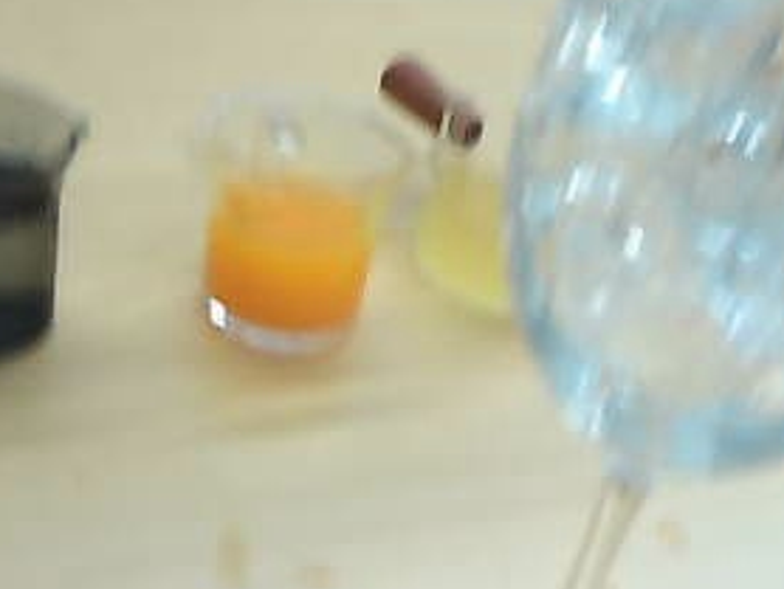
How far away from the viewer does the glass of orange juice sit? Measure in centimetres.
39 centimeters
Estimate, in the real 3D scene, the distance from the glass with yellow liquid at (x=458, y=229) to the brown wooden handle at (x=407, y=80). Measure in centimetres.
7 centimeters
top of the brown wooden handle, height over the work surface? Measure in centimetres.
4 centimeters
